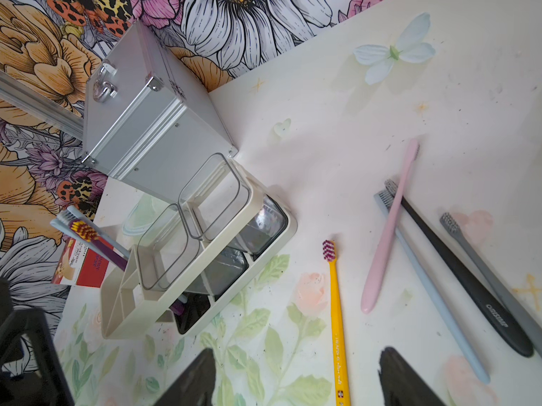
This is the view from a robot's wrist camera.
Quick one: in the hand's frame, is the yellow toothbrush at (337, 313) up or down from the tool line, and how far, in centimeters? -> 11.1 centimeters down
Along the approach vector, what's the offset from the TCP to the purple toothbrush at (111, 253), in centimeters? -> 16.6 centimeters
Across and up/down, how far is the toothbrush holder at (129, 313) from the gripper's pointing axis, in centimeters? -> 19.0 centimeters left and 11.7 centimeters down
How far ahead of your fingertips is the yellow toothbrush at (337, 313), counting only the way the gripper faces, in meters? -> 0.128 meters
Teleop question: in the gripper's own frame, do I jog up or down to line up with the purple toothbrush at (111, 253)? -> Down
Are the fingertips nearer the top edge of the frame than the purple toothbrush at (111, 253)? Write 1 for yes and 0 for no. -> 0
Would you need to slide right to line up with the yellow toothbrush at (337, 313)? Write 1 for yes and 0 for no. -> 1
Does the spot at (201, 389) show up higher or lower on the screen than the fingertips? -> Lower
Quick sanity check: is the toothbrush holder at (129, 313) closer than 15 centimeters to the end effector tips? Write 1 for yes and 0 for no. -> 0
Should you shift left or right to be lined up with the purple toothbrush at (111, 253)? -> Left
